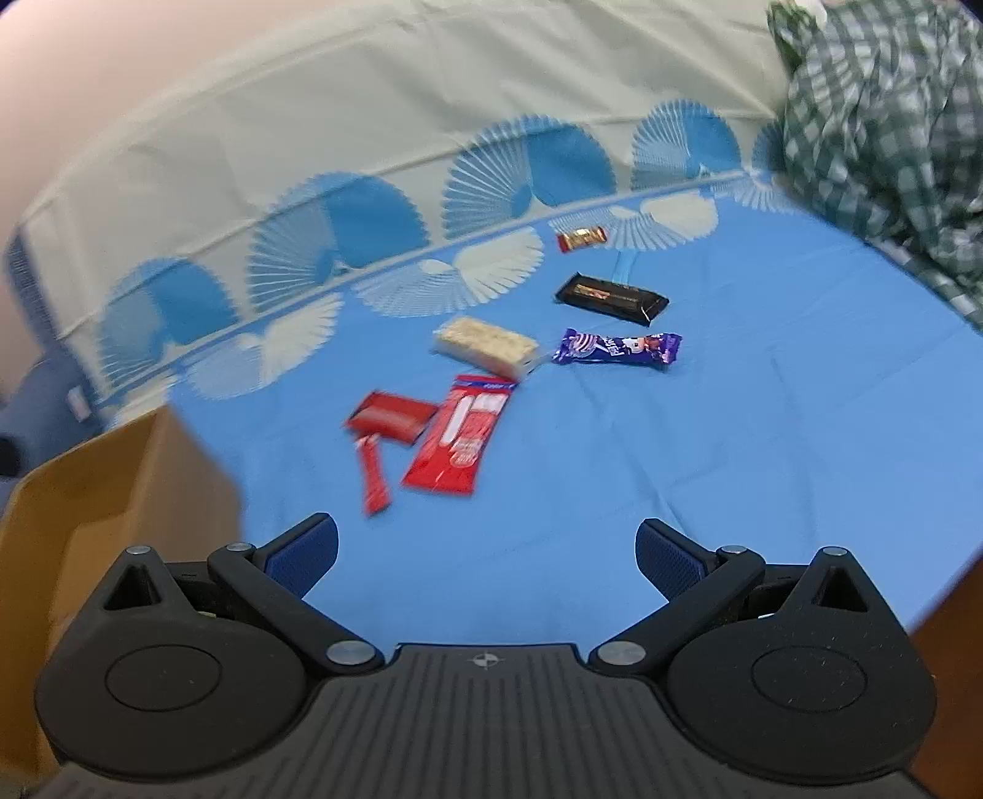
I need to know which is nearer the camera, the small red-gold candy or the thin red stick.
The thin red stick sits closer.

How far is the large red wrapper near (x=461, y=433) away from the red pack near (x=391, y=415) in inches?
That's roughly 3.1 inches.

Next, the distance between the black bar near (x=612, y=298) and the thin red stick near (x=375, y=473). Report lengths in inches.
Around 12.0 inches.

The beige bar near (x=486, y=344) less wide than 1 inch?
No

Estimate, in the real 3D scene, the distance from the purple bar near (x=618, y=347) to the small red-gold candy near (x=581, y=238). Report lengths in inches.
Close to 10.5 inches.

